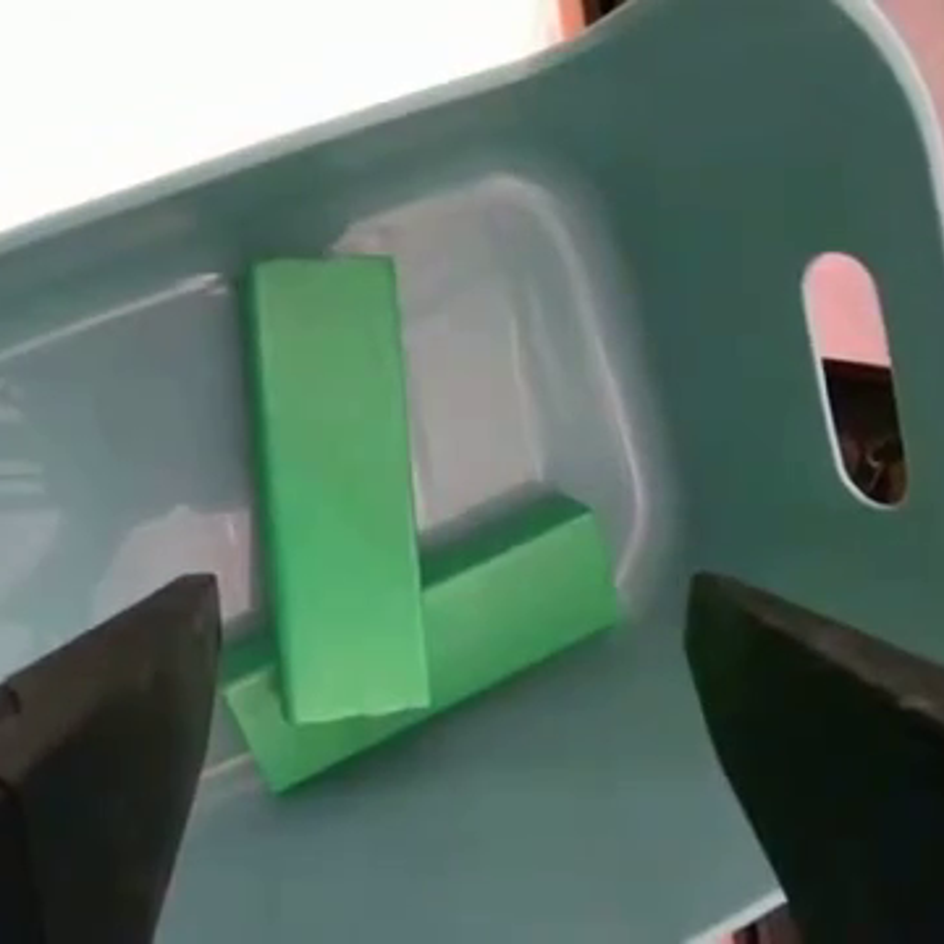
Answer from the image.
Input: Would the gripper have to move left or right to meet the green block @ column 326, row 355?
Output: left
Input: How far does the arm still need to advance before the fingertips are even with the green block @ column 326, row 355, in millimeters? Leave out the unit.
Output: 68
